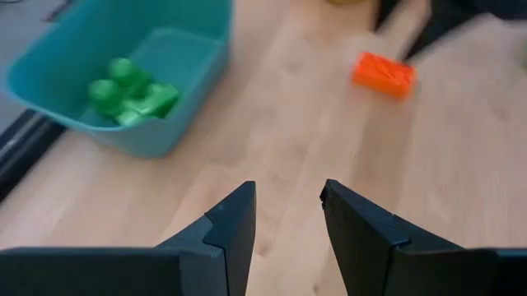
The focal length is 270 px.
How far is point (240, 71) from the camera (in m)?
0.321
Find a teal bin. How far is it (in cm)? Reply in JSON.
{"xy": [165, 33], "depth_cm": 34.5}
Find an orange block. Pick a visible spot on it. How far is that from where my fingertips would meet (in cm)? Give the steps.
Where the fingertips would meet: pixel (290, 197), depth: about 11.0 cm
Orange block: pixel (383, 74), depth: about 28.9 cm
Forward = object depth - fingertip depth = 28.9 - 11.0 = 17.9 cm
Right of the fingertips: about 11.8 cm
Down from the fingertips: about -10.2 cm
Straight-line distance = sqrt(forward^2 + right^2 + down^2) = sqrt(17.9^2 + 11.8^2 + (-10.2)^2) = 23.7 cm
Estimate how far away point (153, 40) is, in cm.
34.0
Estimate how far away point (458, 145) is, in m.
0.269
